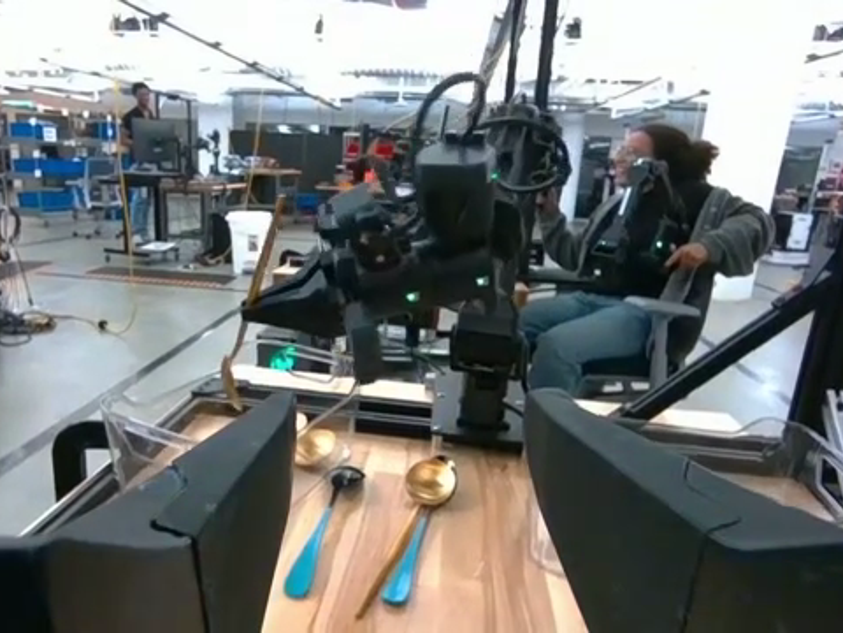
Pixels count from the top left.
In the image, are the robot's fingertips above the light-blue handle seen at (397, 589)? Yes.
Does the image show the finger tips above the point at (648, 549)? Yes.
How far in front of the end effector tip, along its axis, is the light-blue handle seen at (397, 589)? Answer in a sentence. Moving straight along its axis, the tool tip reaches the level of the light-blue handle seen at (397, 589) after 0.250 m.
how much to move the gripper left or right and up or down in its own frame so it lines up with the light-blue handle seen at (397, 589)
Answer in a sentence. In the gripper frame, pointing the fingers straight at the light-blue handle seen at (397, 589) calls for a shift of 0.016 m to the right and 0.295 m down.
